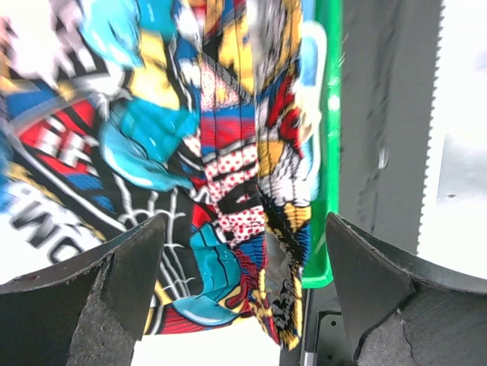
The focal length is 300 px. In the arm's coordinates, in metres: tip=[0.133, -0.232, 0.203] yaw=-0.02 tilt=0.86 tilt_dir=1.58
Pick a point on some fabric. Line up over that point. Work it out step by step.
Fabric: pixel (141, 114)
Where the gripper would land: (249, 207)
Gap right in the image: about -0.070 m
Gap up in the image: about 0.064 m
Image right, in the arm's axes = (cos(yaw), sin(yaw)) = (cos(-0.02), sin(-0.02)) = (1.000, -0.020)
Image up, in the arm's axes = (-sin(yaw), cos(yaw)) = (0.020, 1.000)
Move = gap right * image right + gap up * image up = -0.070 * (1.000, -0.020) + 0.064 * (0.020, 1.000) = (-0.069, 0.065) m
Target = tip + move = (0.133, -0.232) + (-0.069, 0.065) = (0.064, -0.167) m
Length of the move = sqrt((-0.069)^2 + 0.065^2) = 0.095 m
Lined up to begin with (within 0.02 m)? 0.095 >= 0.02, so no
